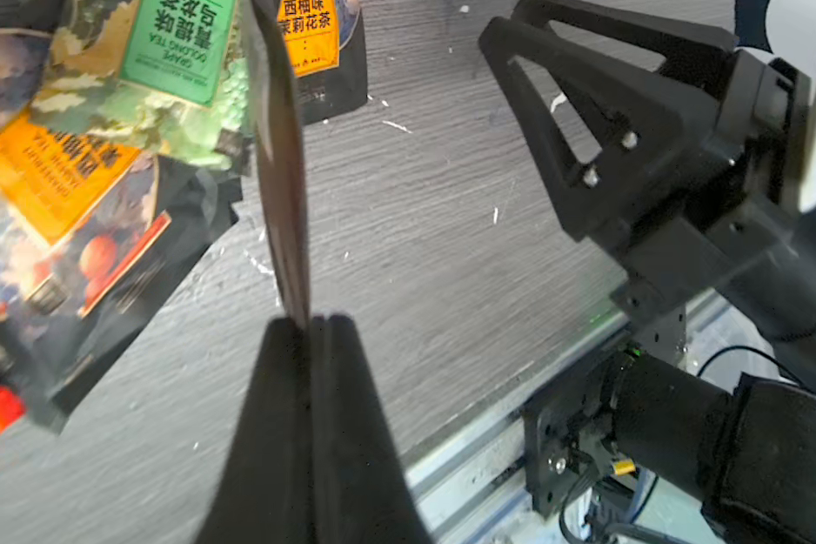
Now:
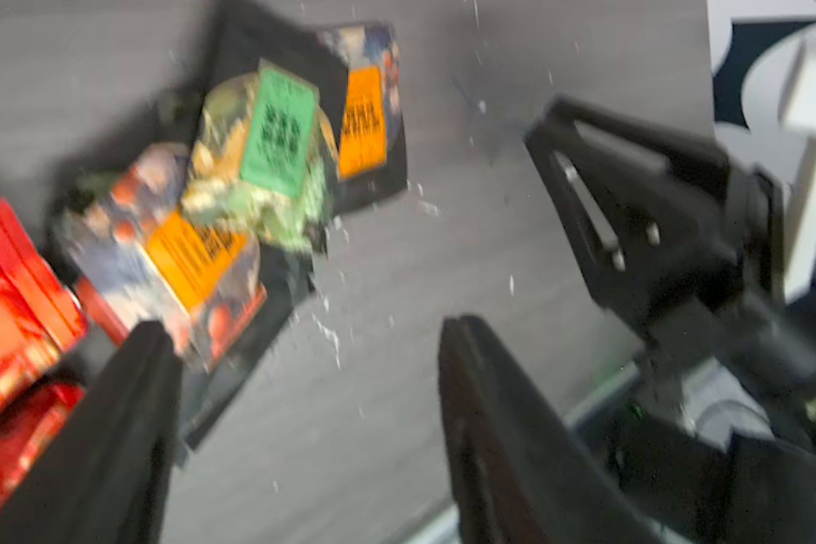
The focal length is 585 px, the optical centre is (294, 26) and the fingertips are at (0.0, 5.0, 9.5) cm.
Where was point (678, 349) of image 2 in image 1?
[662, 281]
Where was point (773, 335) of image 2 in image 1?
[787, 257]
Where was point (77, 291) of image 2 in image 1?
out of view
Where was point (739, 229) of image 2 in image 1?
[742, 126]
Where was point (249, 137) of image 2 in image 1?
[137, 25]
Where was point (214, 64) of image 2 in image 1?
out of view
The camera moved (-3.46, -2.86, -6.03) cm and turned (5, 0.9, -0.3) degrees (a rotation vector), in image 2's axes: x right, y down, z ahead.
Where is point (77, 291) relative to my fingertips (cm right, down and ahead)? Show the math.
In image 1: out of view, so can't triangulate
Depth ≈ 21.0 cm
Right of the camera ≈ -7.8 cm
Down from the camera ≈ 8.9 cm
From the fingertips = (right, down, depth) − fingertips = (-7.8, 8.9, 21.0) − (0.0, 5.0, 9.5) = (-7.8, 3.9, 11.5) cm
Between the fingers? no
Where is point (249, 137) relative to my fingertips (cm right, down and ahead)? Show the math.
In image 1: (137, 25)
Lens distortion: small
Corrected for the turn = (137, 25) rotated by (-5, -0.9, 0.3) degrees = (126, 75)
Disparity in x = 126 − 249 = -123 px
Pixels from centre = 126 − 294 = -168 px
Depth = (focal length × move right − pixels from centre × move ahead) ÷ disparity = (585 × (-3.46) − (-168) × (-6.03)) ÷ (-123) = (-2024.1 − 1013.04) ÷ (-123) = -3037.14 ÷ (-123) = 24.7 cm
Right of the camera ≈ -1.9 cm
Down from the camera ≈ 4.4 cm
From the fingertips = (right, down, depth) − fingertips = (-1.9, 4.4, 24.7) − (0.0, 5.0, 9.5) = (-1.9, -0.6, 15.2) cm
Between the fingers? no
